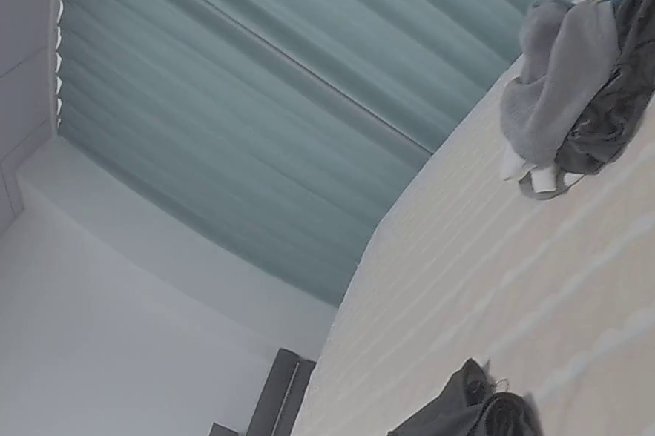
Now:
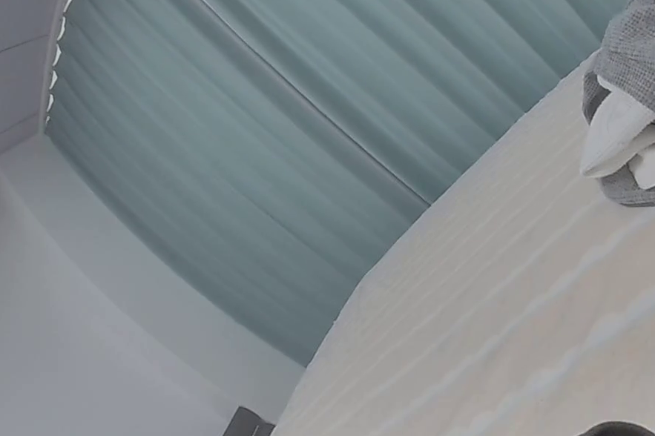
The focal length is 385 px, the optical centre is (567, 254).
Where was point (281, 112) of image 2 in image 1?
[286, 84]
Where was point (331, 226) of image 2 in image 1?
[345, 180]
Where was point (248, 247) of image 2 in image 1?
[271, 207]
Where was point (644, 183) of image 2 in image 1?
[536, 189]
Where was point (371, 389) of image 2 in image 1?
[393, 319]
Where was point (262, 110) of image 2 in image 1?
[268, 84]
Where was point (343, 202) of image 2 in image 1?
[353, 157]
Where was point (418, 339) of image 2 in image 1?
[422, 282]
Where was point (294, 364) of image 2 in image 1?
[326, 306]
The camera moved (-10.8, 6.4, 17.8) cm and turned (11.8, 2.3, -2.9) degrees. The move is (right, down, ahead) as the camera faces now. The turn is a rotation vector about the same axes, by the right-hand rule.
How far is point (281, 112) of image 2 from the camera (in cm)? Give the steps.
In image 1: (286, 84)
Lens distortion: too large to triangulate
Estimated depth ≈ 137.7 cm
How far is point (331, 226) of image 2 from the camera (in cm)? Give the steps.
In image 1: (345, 180)
Lens distortion: too large to triangulate
Estimated depth ≈ 169.7 cm
